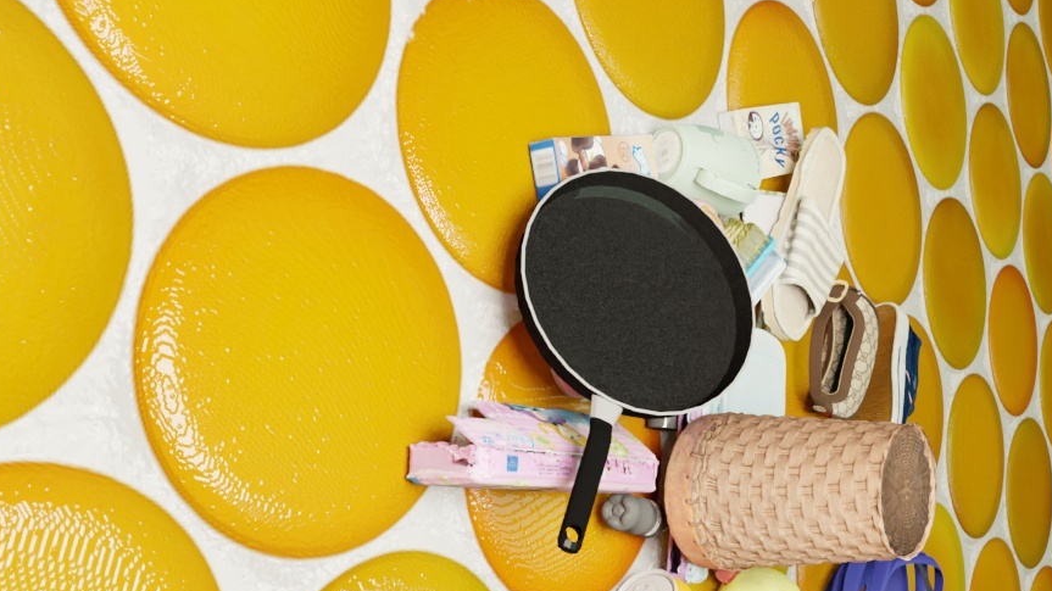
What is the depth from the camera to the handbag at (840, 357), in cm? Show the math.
Edges: (854, 287), (832, 417)
Real size across the view: about 16.0 cm
Size in the image = sqrt((854 - 832)^2 + (417 - 287)^2) = 132 px
Focal length: about 1120 px
Distance = focal length * real size / size in the image = 1120 * 16.0 / 132 = 135.8 cm
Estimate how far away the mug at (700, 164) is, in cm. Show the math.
Edges: (653, 132), (759, 192)
Real size across the view: about 12.2 cm
Size in the image = sqrt((759 - 653)^2 + (192 - 132)^2) = 122 px
Distance = focal length * real size / size in the image = 1120 * 12.2 / 122 = 112.0 cm
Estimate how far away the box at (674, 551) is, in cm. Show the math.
Edges: (696, 408), (685, 581)
Real size across the view: about 17.3 cm
Size in the image = sqrt((696 - 685)^2 + (581 - 408)^2) = 173 px
Distance = focal length * real size / size in the image = 1120 * 17.3 / 173 = 112.0 cm
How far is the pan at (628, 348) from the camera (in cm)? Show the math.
Edges: (526, 222), (580, 547)
Real size across the view: about 27.3 cm
Size in the image = sqrt((580 - 526)^2 + (547 - 222)^2) = 329 px
Distance = focal length * real size / size in the image = 1120 * 27.3 / 329 = 92.9 cm
